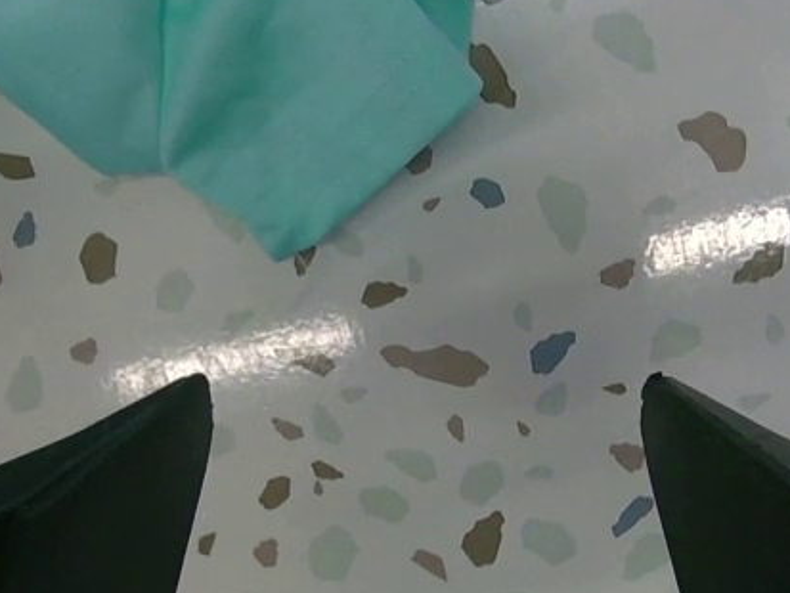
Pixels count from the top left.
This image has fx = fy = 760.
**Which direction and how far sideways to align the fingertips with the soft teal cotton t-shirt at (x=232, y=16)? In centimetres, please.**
left: 4.5

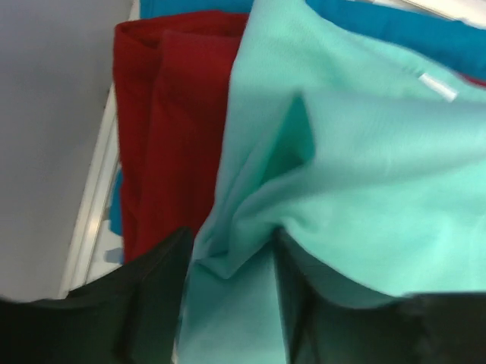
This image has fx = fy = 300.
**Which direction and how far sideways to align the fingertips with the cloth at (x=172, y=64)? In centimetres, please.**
left: 2.7

